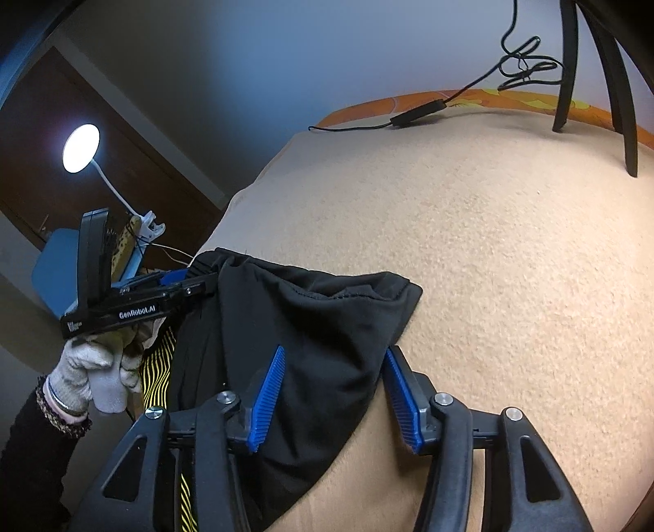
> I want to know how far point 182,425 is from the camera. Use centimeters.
Close to 6.3 cm.
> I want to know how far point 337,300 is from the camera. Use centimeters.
Close to 12.6 cm.
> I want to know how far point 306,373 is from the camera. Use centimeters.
Close to 11.7 cm.
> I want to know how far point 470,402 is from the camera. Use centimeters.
Close to 8.3 cm.
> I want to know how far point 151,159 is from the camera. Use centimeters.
Close to 93.7 cm.
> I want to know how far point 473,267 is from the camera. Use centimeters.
Close to 11.4 cm.
